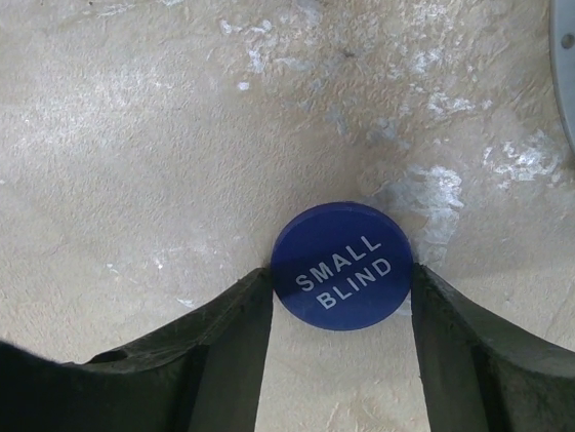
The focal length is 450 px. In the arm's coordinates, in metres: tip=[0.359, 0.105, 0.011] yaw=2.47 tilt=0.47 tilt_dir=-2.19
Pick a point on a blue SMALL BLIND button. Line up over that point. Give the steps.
Blue SMALL BLIND button: pixel (341, 265)
Spot straight below the gripper: (339, 279)
Gap right in the image ≈ 0.001 m
Gap up in the image ≈ 0.007 m
Image right, in the arm's axes = (cos(yaw), sin(yaw)) = (cos(2.47), sin(2.47)) = (-0.783, 0.622)
Image up, in the arm's axes = (-sin(yaw), cos(yaw)) = (-0.622, -0.783)
Move = gap right × image right + gap up × image up = 0.001 × (-0.783, 0.622) + 0.007 × (-0.622, -0.783) = (-0.005, -0.005) m
New position = tip + move = (0.359, 0.105) + (-0.005, -0.005) = (0.354, 0.100) m
Distance to move = √((-0.005)² + (-0.005)²) = 0.007 m
Already lined up (within 0.02 m)? 0.007 < 0.02, so yes
